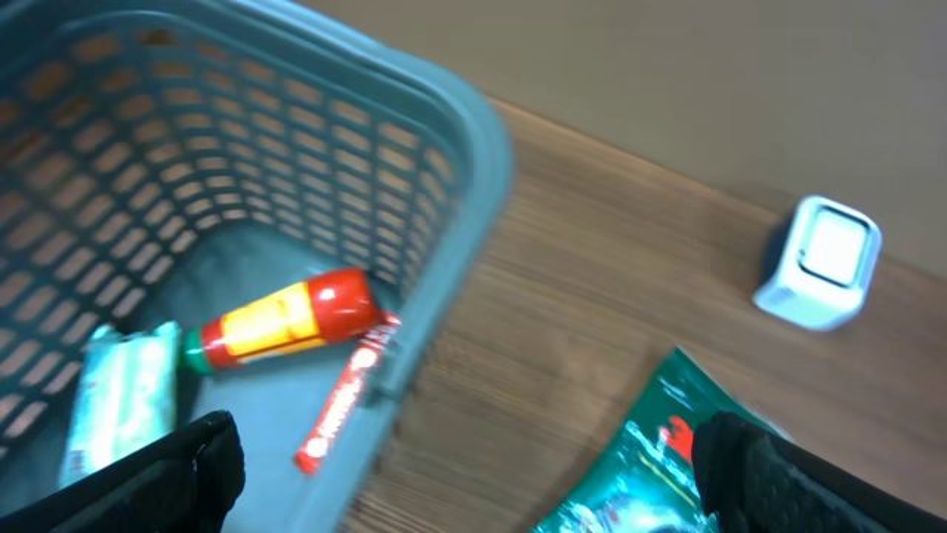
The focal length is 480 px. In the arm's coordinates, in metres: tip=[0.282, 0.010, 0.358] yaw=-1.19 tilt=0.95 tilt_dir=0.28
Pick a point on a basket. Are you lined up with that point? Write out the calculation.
Basket: at (370, 67)
Where the gripper would land, going straight down: (411, 503)
Error right in the image ~ -0.046 m
Error up in the image ~ 0.212 m
Image right, in the arm's axes = (cos(yaw), sin(yaw)) = (cos(-1.19), sin(-1.19)) = (0.372, -0.928)
Image up, in the arm's axes = (-sin(yaw), cos(yaw)) = (0.928, 0.372)
Move = error right * image right + error up * image up = -0.046 * (0.372, -0.928) + 0.212 * (0.928, 0.372) = (0.180, 0.122) m
Target = tip + move = (0.282, 0.010) + (0.180, 0.122) = (0.462, 0.132) m
Distance to move = sqrt(0.180**2 + 0.122**2) = 0.217 m
Lined up (within 0.02 m)? 0.217 >= 0.02, so no
